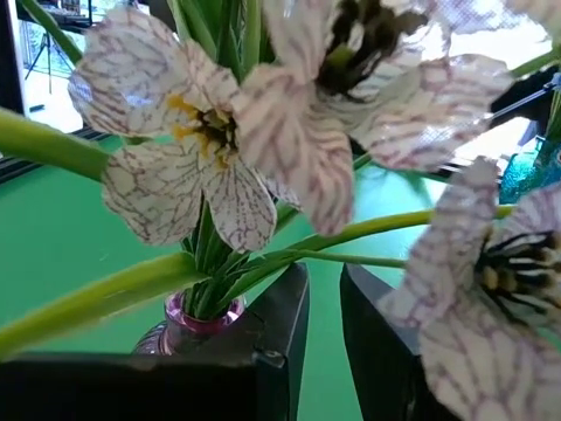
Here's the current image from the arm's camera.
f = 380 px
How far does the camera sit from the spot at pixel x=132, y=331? That's 28.7 cm.
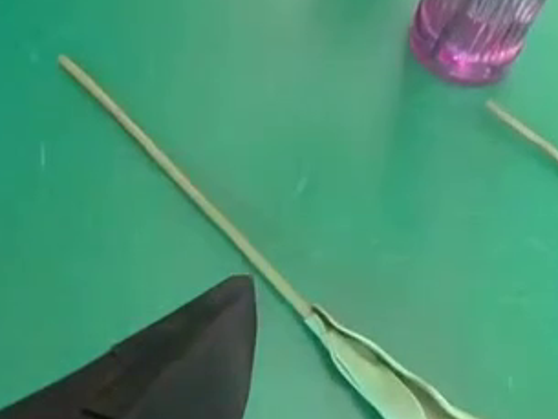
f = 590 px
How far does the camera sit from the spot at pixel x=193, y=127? That's 30.6 cm.
